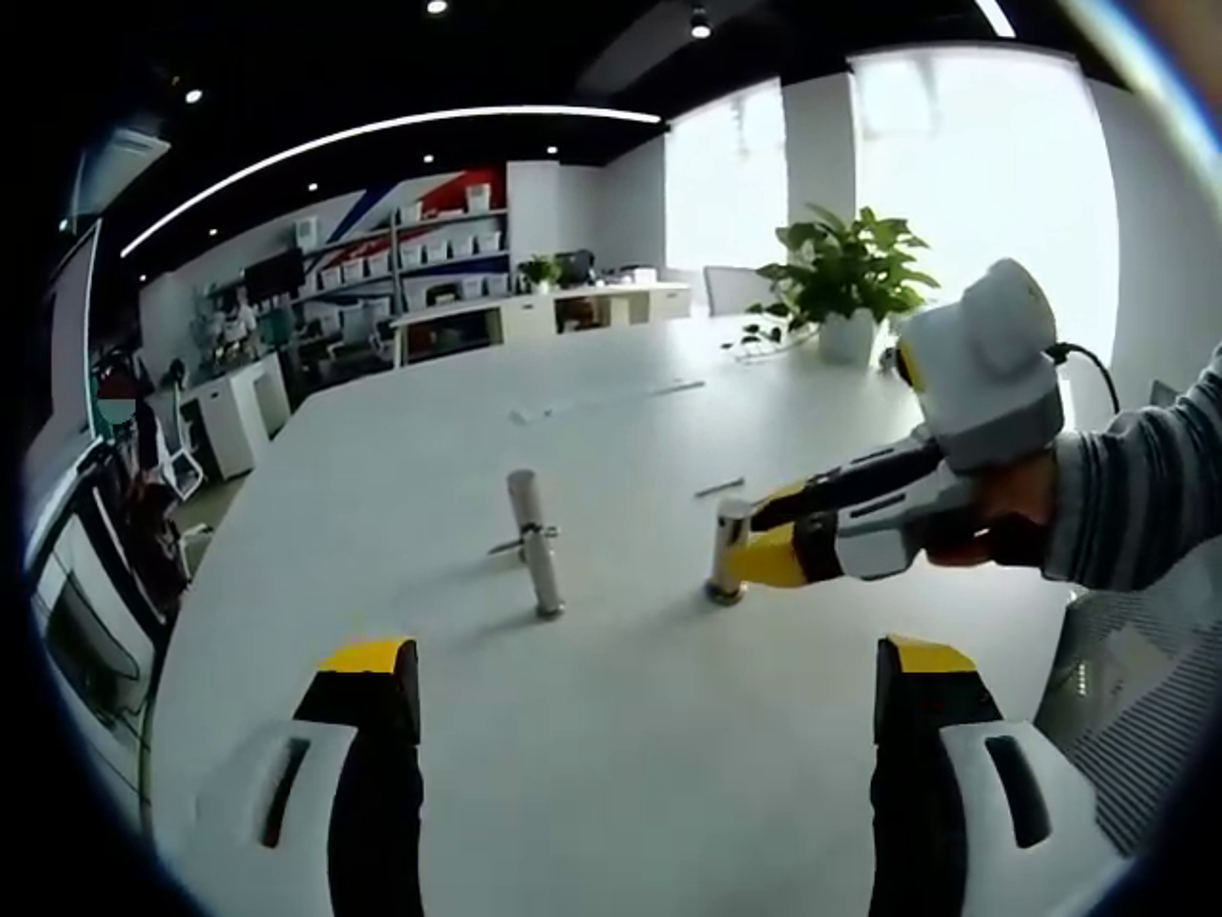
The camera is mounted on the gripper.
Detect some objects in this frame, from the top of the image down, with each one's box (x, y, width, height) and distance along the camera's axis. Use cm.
white storage bin: [466, 183, 25, 29], 397.2 cm
green potted plant: [743, 204, 196, 161], 69.0 cm
white storage bin: [477, 231, 25, 23], 424.4 cm
white storage bin: [399, 243, 25, 26], 380.7 cm
green potted plant: [519, 256, 42, 38], 298.5 cm
gray office chair: [703, 266, 72, 49], 163.9 cm
white cabinet: [649, 288, 42, 33], 325.0 cm
white cabinet: [498, 296, 58, 48], 271.3 cm

